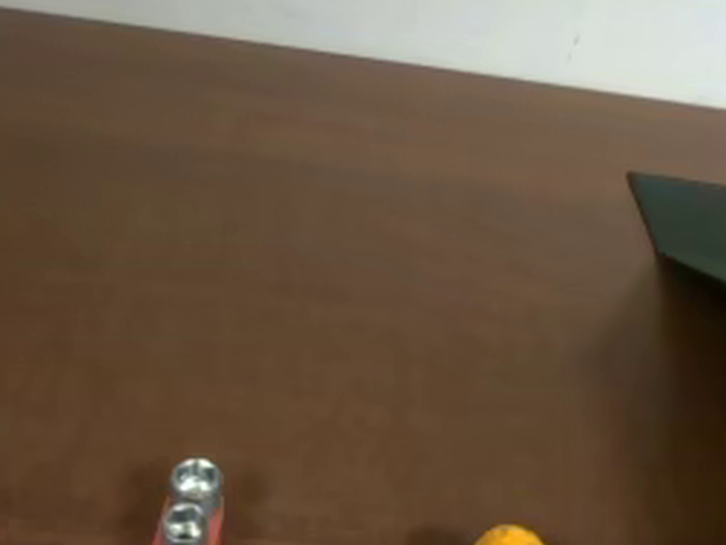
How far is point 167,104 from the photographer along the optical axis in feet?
1.713

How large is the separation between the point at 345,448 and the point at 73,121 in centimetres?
25.7

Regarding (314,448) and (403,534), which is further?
(314,448)

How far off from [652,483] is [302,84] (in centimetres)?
32.9

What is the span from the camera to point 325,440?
0.335 metres

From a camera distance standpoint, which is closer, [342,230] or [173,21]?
[342,230]

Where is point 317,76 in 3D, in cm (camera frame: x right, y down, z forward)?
(-2.9, -12.5, 58.5)

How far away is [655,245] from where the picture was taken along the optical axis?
47.6 cm

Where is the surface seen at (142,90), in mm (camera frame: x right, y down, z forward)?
(-128, -106, 534)

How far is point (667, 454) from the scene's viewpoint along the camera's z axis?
356 millimetres

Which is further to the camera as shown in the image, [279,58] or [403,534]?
[279,58]

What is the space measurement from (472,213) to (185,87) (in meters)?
0.192

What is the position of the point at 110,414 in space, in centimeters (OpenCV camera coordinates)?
(-8.7, 4.8, 33.1)

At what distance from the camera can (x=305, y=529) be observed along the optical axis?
0.304 m

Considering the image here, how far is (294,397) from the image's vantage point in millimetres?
350

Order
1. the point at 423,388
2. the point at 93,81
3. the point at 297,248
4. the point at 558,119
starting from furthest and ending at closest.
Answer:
the point at 558,119
the point at 93,81
the point at 297,248
the point at 423,388

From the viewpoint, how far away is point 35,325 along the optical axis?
362 millimetres

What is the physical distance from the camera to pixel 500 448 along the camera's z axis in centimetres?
34.6

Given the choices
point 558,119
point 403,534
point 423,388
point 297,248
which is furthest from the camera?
point 558,119

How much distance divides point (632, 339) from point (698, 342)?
1.24 inches

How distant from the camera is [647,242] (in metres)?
0.478

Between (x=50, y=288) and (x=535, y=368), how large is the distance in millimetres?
199

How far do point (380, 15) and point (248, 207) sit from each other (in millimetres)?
220
